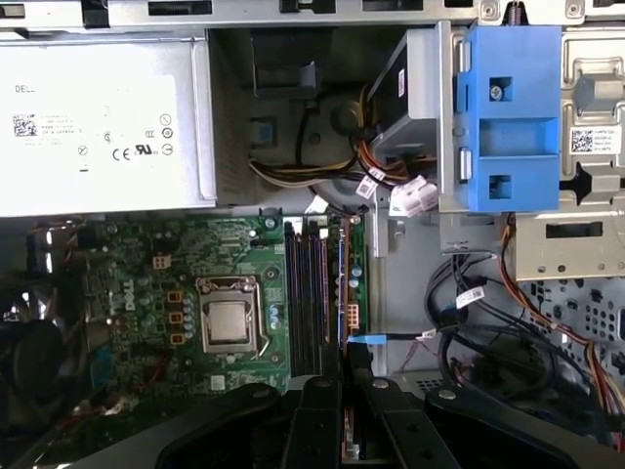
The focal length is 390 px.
Measure the blue drive bracket for me, longest side.
approximately 81 millimeters
Ignore everything else; how wide is the blue drive bracket?
approximately 44 millimeters
Tell me the distance from the viewpoint to the blue drive bracket.
approximately 171 millimeters
